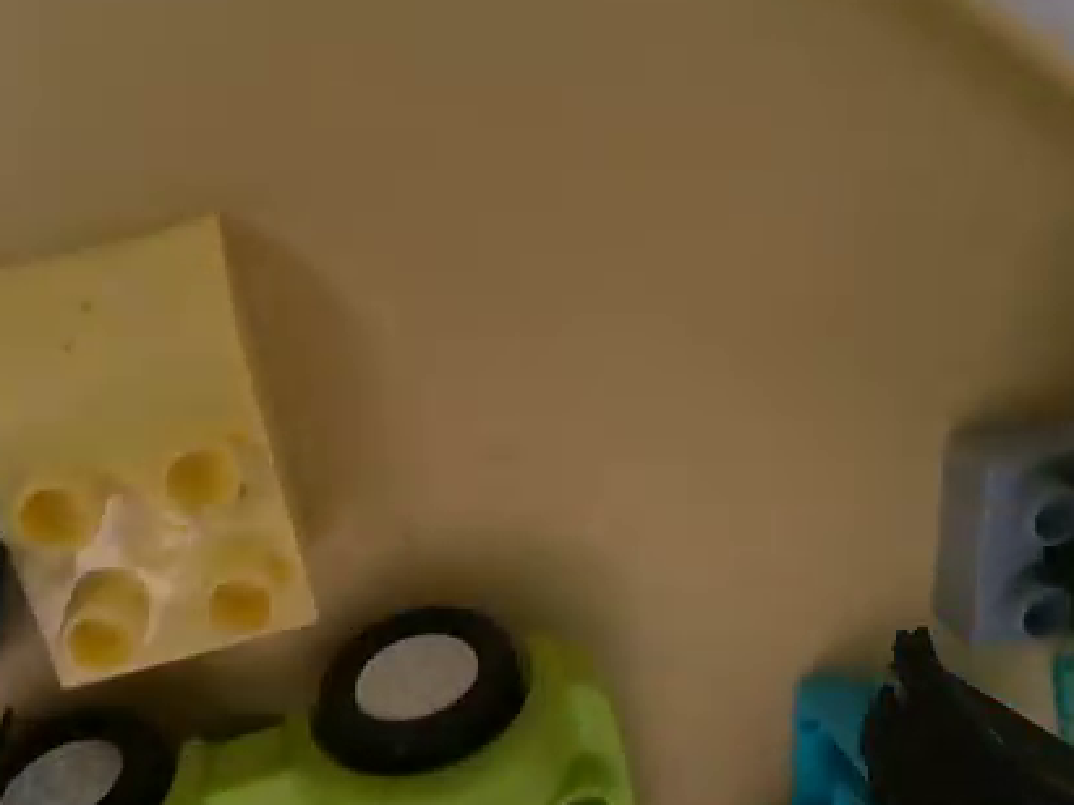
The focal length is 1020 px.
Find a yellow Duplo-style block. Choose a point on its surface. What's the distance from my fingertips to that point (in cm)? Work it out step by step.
Where the fingertips would meet: at (422, 717), depth ≈ 9.5 cm
Yellow Duplo-style block: at (118, 443), depth ≈ 11.8 cm
Ahead = object depth − fingertip depth = 11.8 − 9.5 = 2.3 cm
Right of the fingertips ≈ -3.5 cm
Down from the fingertips ≈ -2.3 cm
Distance = √(ahead² + right² + down²) = √(2.3² + (-3.5)² + (-2.3)²) = 4.8 cm
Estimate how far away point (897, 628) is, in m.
0.169
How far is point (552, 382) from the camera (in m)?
0.146
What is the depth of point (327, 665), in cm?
15.5
